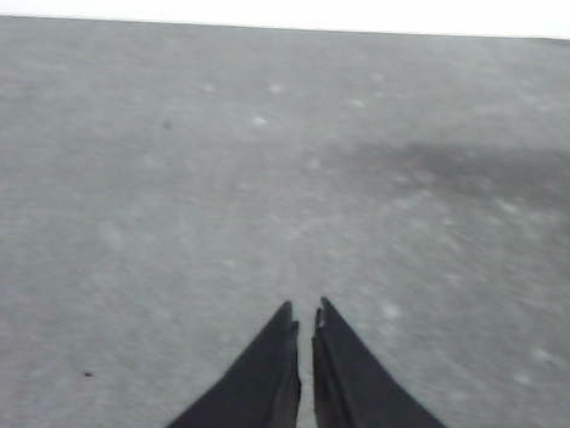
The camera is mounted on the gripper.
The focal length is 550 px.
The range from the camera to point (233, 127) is 47.4 centimetres.
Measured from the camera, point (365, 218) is 37.2 centimetres away.
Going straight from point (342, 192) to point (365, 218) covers 3.5 centimetres.
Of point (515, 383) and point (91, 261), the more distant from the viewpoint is point (91, 261).
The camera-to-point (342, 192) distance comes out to 39.8 centimetres.
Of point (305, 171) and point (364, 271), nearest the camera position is point (364, 271).
